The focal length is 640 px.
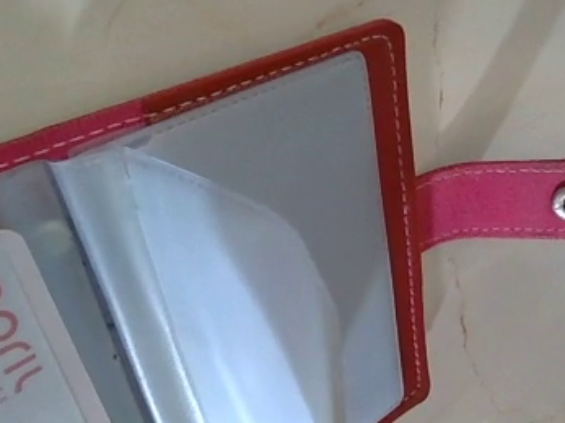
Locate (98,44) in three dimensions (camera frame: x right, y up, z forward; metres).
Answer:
(-0.028, 0.025, 0.101)

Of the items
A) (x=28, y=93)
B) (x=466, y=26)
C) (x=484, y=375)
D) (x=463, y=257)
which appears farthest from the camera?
(x=484, y=375)

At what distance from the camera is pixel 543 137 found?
189mm

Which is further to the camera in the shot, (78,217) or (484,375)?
(484,375)

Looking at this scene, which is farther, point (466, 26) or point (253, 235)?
point (466, 26)

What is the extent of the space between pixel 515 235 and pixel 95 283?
10.5 cm

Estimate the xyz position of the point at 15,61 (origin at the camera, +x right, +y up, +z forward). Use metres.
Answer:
(-0.037, 0.021, 0.094)

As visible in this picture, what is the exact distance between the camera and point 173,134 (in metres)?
0.105

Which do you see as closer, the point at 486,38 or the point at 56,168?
the point at 56,168

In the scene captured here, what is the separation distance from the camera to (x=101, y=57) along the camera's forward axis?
101 mm

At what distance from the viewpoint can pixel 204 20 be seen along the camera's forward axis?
0.110m

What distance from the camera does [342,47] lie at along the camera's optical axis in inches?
4.92

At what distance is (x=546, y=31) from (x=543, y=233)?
5.9cm

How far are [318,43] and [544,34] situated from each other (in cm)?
8.5

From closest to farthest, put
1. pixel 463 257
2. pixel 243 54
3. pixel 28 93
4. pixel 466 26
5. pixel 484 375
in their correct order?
pixel 28 93
pixel 243 54
pixel 466 26
pixel 463 257
pixel 484 375

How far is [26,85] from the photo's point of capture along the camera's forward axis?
0.096m

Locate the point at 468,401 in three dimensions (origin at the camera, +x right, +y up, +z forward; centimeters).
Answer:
(6.2, -6.3, 20.6)

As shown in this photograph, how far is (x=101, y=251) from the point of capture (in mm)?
102

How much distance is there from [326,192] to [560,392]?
0.188 m

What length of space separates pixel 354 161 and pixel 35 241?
0.062 metres

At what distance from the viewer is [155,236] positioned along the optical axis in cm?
10.7

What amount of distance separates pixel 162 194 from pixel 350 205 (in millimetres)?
43

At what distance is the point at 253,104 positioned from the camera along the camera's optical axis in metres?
0.113
